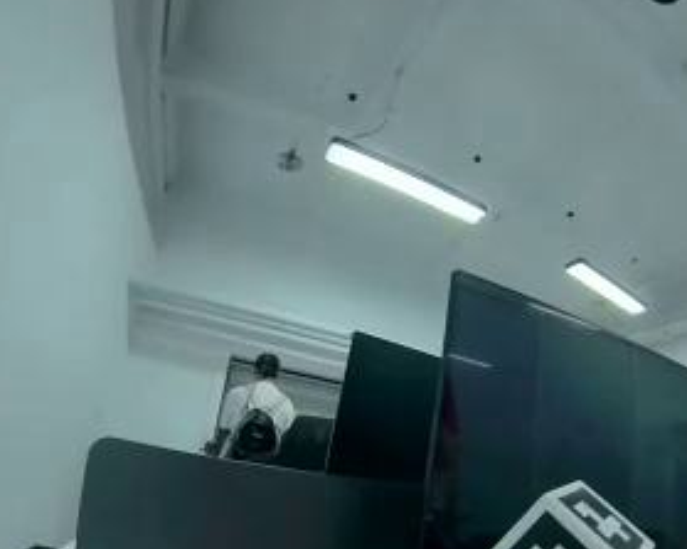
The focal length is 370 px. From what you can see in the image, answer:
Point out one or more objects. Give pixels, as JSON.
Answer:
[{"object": "dark monitor", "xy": [577, 417]}]

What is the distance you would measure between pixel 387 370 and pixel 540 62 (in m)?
2.600

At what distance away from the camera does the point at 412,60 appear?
2.493 metres

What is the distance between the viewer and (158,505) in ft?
1.094

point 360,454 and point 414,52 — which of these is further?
point 414,52

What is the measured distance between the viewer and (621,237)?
319.7 centimetres

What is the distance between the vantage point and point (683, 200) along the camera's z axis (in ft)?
8.446

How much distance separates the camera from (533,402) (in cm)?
33.7

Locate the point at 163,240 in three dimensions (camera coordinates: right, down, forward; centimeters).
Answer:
(-169.8, -37.5, 354.0)

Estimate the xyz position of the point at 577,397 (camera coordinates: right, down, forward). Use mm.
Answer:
(268, 131, 355)

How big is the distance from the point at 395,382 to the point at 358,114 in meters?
2.801

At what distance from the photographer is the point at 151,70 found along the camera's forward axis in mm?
2510

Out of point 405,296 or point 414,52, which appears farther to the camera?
point 405,296

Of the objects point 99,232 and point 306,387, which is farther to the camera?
point 306,387

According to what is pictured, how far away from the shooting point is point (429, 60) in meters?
2.463

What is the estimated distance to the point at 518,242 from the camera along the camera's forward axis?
3.672 metres

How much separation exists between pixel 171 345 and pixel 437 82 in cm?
303.9

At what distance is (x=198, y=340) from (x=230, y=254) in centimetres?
87.2
